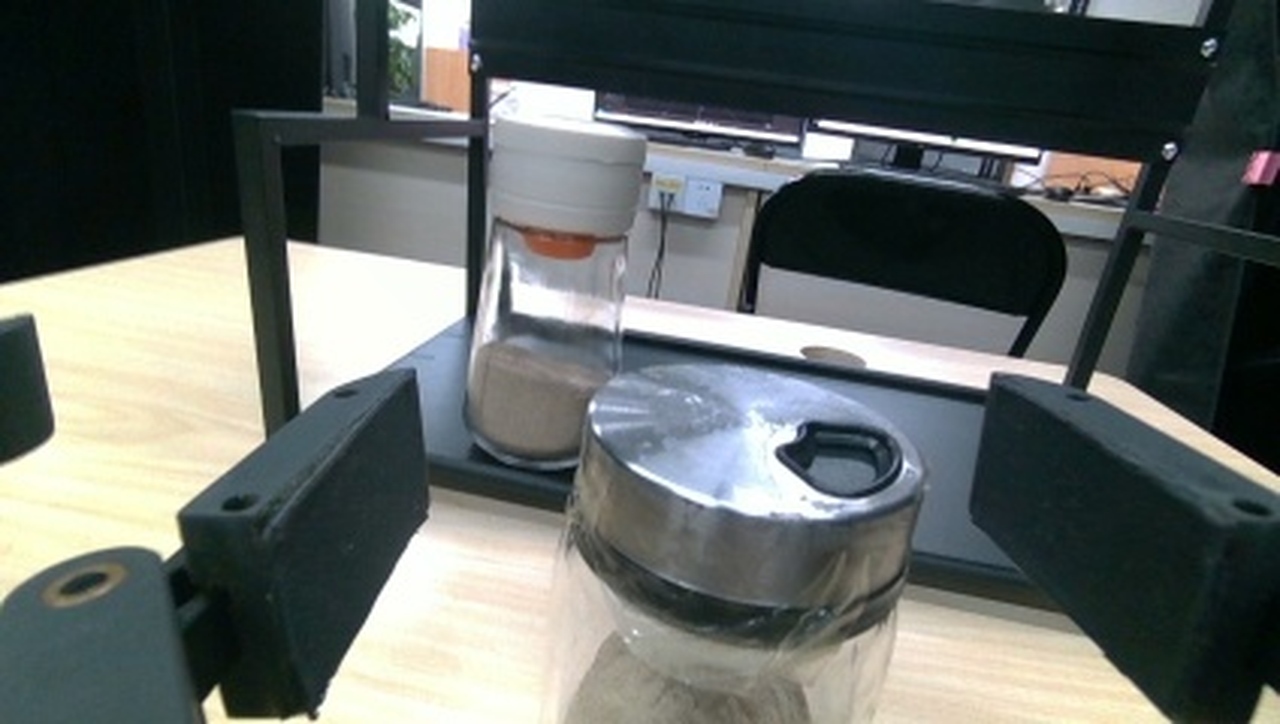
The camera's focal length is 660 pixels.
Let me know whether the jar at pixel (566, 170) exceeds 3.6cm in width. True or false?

true

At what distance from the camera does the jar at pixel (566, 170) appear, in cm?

28.7

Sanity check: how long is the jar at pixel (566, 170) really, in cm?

16.8

